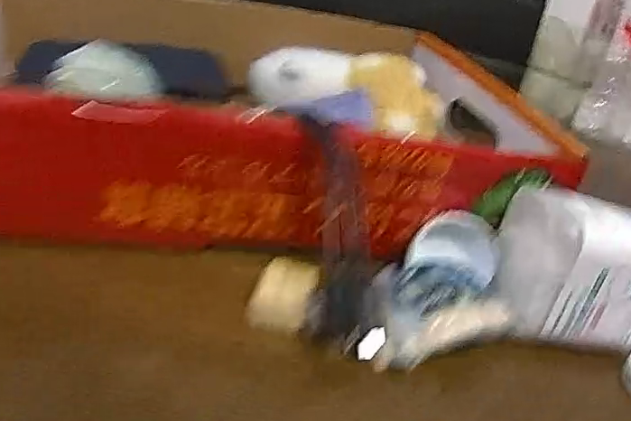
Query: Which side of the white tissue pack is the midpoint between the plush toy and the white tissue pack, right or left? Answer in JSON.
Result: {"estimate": "left"}
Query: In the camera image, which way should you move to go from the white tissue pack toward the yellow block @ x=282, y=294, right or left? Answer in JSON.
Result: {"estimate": "left"}
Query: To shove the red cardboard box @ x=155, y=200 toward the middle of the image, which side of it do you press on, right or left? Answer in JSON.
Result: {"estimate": "left"}
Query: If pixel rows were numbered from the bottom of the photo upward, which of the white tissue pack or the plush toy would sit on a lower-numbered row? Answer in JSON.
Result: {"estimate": "the white tissue pack"}
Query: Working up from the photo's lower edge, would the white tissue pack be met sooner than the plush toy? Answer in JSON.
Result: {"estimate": "yes"}
